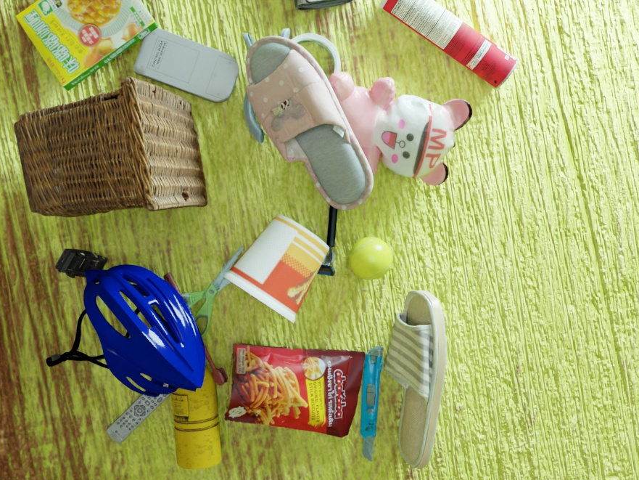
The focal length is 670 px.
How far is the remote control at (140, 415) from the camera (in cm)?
104.7
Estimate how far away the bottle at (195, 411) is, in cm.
101.9
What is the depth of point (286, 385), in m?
1.003
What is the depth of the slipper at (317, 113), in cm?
93.5
